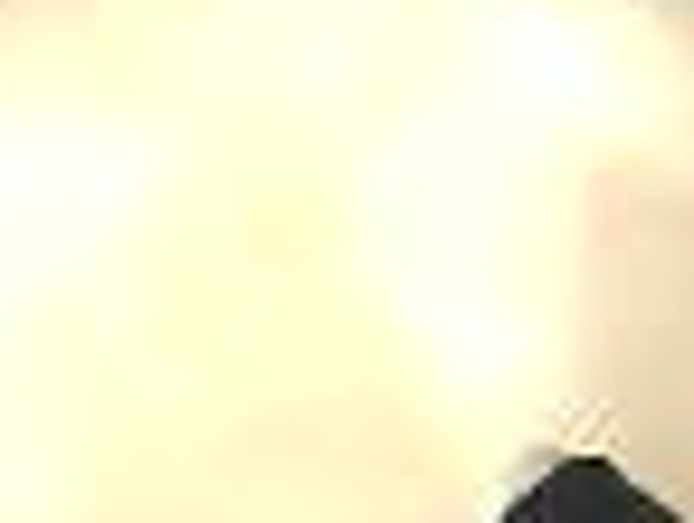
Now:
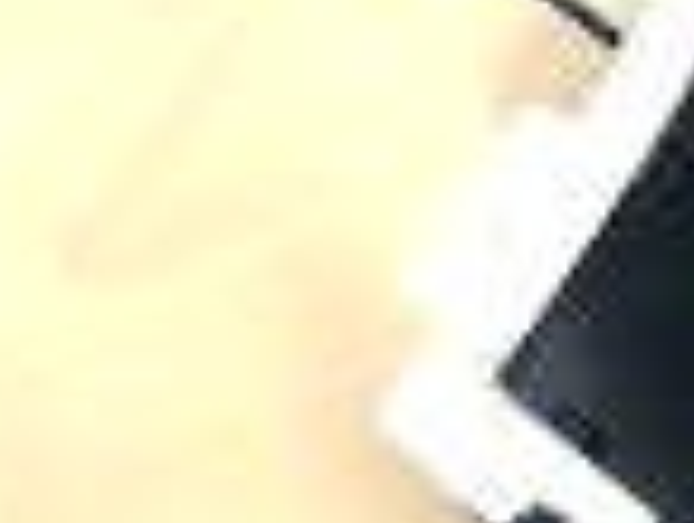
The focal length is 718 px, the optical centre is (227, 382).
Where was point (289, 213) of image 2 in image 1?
[438, 233]
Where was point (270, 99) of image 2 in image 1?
[435, 146]
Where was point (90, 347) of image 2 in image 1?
[236, 341]
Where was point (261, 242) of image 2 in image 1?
[411, 255]
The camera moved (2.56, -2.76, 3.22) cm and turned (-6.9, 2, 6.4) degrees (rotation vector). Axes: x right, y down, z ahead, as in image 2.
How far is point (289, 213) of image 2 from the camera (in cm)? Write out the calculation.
Match in image 1: (438, 233)
Lens distortion: small
Corrected for the turn = (438, 233) rotated by (6.9, -2, -6.4) degrees = (395, 120)
Shift in x = 395 − 289 = 106 px
Pixels from centre = 395 − 227 = 168 px
Depth = (focal length × move right − pixels from centre × move ahead) / shift = (718 × 2.56 − 168 × 3.22) / 106 = (1838.08 − 540.96) / 106 = 1297.12 / 106 = 12.2 cm
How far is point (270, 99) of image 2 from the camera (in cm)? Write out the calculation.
Match in image 1: (435, 146)
Lens distortion: too large to triangulate
Depth by eye ≈ 10.8 cm
